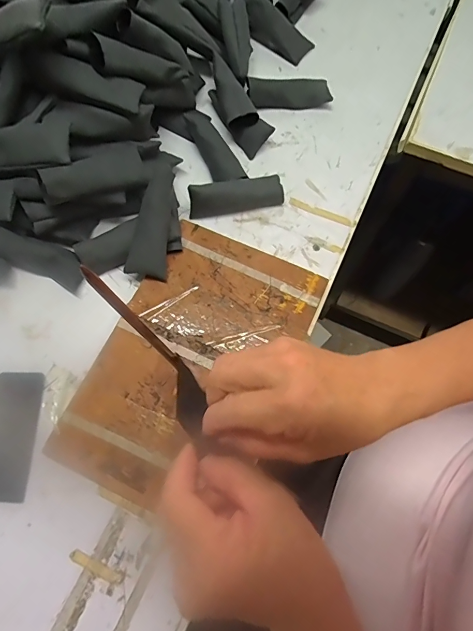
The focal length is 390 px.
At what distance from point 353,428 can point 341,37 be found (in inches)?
22.09

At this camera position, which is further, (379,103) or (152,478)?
(379,103)

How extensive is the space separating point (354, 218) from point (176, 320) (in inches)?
9.22

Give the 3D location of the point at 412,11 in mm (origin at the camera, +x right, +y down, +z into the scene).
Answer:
(251, -433, 552)

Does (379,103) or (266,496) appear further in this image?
(379,103)

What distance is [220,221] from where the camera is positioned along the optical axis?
1.459 ft

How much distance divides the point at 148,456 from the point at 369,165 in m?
0.410

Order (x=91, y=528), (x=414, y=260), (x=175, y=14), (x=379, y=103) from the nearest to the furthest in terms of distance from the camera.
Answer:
(x=91, y=528) < (x=175, y=14) < (x=379, y=103) < (x=414, y=260)

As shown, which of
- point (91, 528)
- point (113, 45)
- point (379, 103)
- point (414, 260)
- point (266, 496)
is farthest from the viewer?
point (414, 260)

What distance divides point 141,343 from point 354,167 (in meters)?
0.325

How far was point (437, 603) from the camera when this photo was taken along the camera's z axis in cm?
24.6

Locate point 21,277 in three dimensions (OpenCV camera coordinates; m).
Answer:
(-0.235, -0.041, 0.423)

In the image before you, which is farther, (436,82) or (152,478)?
(436,82)

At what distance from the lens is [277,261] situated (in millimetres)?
415

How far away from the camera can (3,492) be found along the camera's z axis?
0.349 meters

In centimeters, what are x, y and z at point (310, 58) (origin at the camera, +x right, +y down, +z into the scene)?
(9.9, -34.6, 52.2)

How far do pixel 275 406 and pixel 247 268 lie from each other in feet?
0.776

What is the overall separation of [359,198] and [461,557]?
14.11 inches

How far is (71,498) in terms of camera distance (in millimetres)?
346

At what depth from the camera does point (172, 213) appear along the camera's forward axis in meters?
0.420

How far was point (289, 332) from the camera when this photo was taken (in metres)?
0.388

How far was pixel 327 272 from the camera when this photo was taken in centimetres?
42.1

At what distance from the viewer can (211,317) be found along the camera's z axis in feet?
1.294
